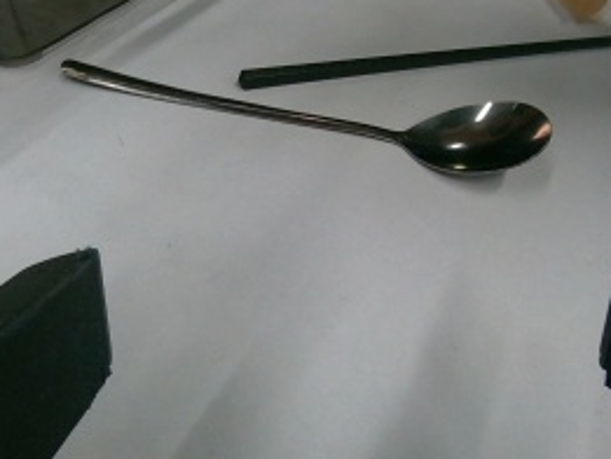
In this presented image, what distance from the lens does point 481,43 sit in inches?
9.88

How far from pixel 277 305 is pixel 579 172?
13.4 cm

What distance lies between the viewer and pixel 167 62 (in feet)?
0.696

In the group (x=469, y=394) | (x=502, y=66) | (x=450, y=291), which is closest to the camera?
(x=469, y=394)

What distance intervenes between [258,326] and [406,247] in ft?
0.183

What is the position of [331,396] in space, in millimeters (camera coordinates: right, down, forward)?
(7, 43, 131)

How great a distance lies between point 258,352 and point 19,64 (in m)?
0.153

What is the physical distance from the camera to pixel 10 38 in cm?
19.1

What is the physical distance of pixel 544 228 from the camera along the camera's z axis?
0.581 feet

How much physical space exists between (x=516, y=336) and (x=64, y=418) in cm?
12.3

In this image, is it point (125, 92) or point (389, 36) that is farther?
point (389, 36)

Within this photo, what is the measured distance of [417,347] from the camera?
14.3 centimetres

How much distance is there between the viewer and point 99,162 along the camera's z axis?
0.173 metres

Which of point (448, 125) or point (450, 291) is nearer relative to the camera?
point (450, 291)

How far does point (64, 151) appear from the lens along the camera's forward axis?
174 millimetres

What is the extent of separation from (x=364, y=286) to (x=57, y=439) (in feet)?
0.325

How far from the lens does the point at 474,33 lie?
256mm

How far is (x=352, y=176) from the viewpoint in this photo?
18.2cm

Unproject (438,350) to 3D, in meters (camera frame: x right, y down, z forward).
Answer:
(0.038, 0.034, 0.143)

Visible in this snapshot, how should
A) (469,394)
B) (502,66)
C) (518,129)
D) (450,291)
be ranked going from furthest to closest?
(502,66)
(518,129)
(450,291)
(469,394)

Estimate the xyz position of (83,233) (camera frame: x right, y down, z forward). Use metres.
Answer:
(-0.067, 0.001, 0.154)

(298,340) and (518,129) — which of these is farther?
(518,129)
